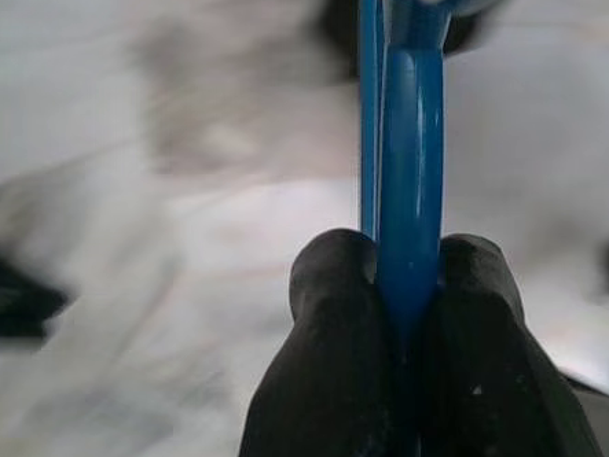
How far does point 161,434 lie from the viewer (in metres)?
0.70

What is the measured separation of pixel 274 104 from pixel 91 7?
31.4 centimetres

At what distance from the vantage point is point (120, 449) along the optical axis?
696 mm

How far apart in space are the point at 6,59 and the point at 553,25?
31.27 inches

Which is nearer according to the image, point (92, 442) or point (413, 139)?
point (413, 139)

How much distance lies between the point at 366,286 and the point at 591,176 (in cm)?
75.5

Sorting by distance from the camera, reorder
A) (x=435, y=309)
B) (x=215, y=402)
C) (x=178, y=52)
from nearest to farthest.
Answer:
(x=435, y=309)
(x=215, y=402)
(x=178, y=52)

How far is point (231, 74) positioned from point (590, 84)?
20.09 inches

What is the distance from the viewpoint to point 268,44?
80.6cm

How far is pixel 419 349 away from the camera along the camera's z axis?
0.242 ft

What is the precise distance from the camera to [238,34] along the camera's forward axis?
0.81m

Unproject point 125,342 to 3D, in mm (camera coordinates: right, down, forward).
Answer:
(-222, 143, 703)

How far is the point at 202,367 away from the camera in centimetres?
68.4

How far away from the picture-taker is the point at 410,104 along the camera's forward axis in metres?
0.08

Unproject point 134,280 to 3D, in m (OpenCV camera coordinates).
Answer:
(-0.219, 0.068, 0.729)

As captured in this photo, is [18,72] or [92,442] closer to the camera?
[92,442]

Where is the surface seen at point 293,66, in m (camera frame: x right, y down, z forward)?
(-0.014, -0.231, 0.797)

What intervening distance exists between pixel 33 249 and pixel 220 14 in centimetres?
42.1

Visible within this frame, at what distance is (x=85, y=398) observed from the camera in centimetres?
71.6

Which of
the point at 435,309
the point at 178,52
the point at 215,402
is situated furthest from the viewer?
the point at 178,52

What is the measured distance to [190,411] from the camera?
2.285ft

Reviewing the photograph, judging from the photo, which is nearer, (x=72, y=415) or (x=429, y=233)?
(x=429, y=233)

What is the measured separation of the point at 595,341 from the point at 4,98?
0.87 meters
